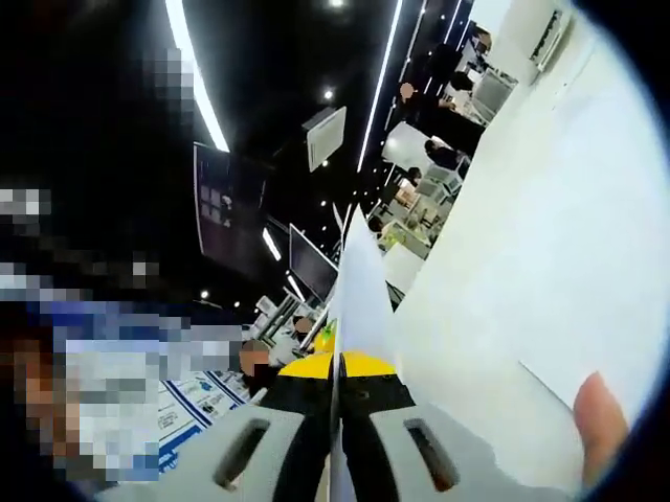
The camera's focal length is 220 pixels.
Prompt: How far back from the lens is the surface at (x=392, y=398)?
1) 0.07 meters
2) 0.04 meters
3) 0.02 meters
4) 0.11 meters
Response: 1) 0.07 meters

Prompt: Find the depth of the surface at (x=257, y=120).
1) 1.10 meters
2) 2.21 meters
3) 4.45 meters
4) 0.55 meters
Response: 2) 2.21 meters

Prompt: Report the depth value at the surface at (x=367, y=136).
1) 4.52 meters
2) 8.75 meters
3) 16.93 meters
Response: 1) 4.52 meters

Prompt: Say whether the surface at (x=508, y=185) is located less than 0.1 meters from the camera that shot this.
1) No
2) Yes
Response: 1) No

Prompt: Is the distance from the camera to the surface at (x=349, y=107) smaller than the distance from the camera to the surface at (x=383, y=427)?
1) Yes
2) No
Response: 2) No

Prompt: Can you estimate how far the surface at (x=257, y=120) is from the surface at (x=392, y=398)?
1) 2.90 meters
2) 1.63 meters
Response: 1) 2.90 meters

